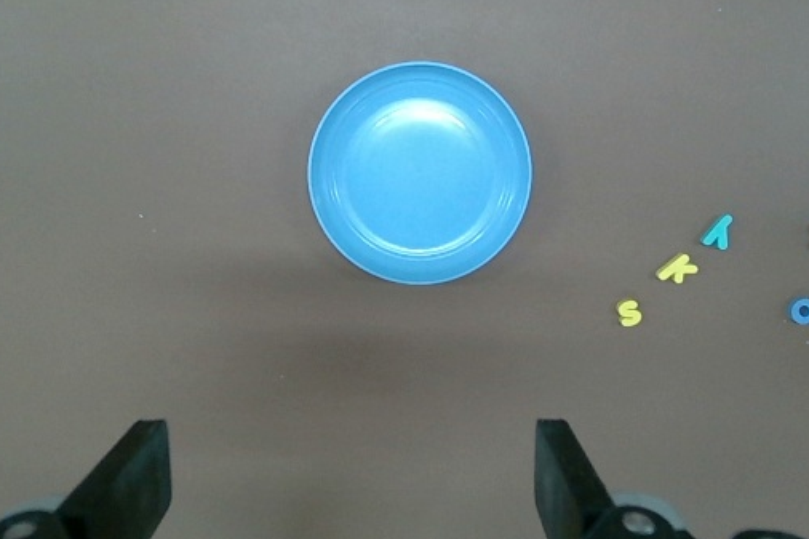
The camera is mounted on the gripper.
Query: Sideways adjustment for the blue plate located at (418,175)?
Options: right: 3.2 cm | left: 3.2 cm
Result: right: 3.2 cm
Query: quick one: wrist camera frame, up or down for the fingers to point at the blue plate located at (418,175)
Options: up | down
Result: up
Query: In gripper-forward terms, how far away is the blue plate located at (418,175) from the tips?
Options: 18.2 cm | 40.6 cm | 27.2 cm
Result: 40.6 cm
